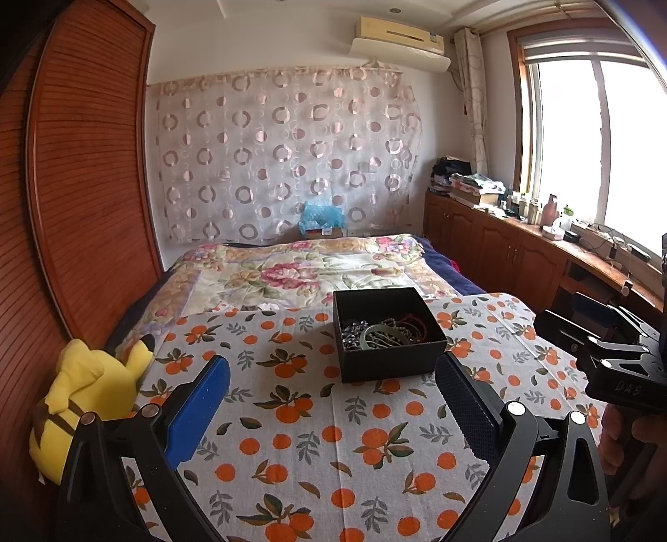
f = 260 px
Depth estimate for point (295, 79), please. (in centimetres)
Approximately 153.9 centimetres
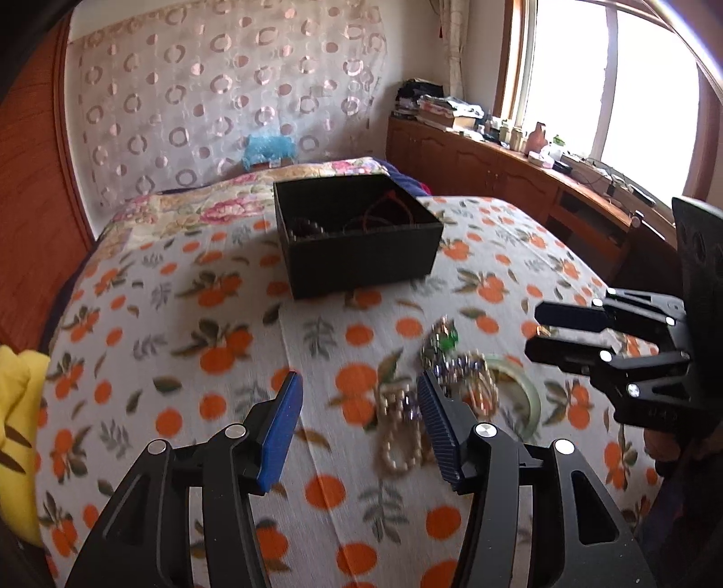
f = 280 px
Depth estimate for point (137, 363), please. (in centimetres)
Approximately 15.9 centimetres
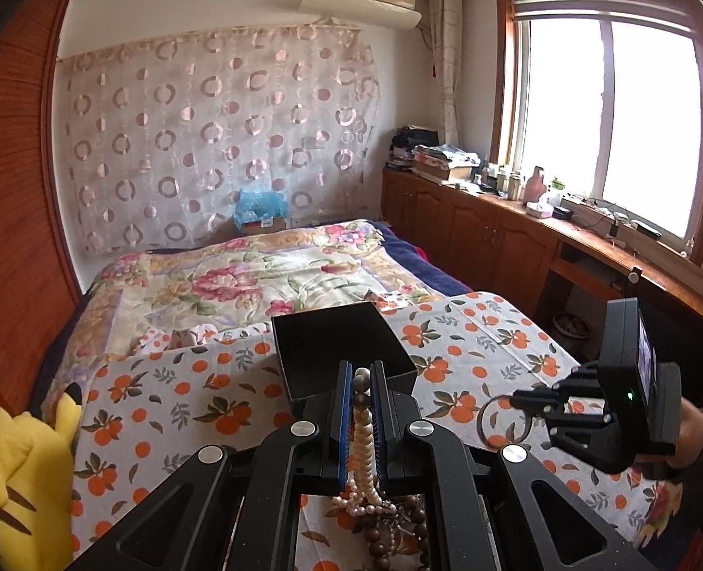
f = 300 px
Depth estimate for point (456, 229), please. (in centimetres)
Approximately 168.1 centimetres
